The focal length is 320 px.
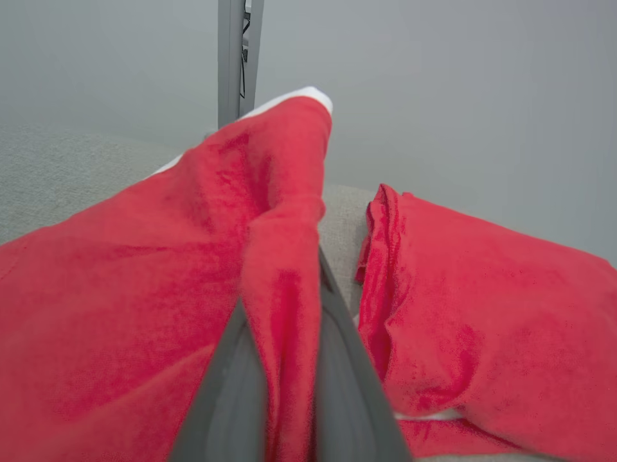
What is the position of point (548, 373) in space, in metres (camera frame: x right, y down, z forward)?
(0.120, 0.071, 0.160)

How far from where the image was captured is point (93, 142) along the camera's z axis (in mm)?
288

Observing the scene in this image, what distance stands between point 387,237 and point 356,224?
0.204ft

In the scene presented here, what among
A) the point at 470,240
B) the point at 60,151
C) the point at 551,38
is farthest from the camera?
the point at 551,38

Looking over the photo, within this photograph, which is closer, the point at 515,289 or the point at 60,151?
the point at 515,289

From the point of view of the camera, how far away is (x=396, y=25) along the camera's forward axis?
1.438 ft

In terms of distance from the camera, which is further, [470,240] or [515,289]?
[470,240]

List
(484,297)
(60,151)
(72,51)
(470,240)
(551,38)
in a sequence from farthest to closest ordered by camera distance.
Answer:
(72,51) > (551,38) > (60,151) > (470,240) > (484,297)

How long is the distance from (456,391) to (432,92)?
1.547ft

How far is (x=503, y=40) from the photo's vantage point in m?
0.435

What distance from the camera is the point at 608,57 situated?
16.91 inches

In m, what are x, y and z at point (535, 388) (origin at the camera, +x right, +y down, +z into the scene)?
(0.110, 0.076, 0.153)

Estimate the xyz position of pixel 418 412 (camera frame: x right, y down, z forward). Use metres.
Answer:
(0.048, 0.079, 0.138)

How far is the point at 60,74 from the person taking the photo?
1.760 ft

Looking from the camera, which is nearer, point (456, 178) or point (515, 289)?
point (515, 289)

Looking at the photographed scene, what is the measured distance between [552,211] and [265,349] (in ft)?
2.339

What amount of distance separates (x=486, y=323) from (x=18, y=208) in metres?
0.294

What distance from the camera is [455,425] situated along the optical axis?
147 mm

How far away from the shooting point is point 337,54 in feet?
1.548

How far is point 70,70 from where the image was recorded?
0.529m

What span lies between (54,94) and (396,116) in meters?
0.632

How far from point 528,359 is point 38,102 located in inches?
32.65

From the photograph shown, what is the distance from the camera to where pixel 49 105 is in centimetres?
58.0
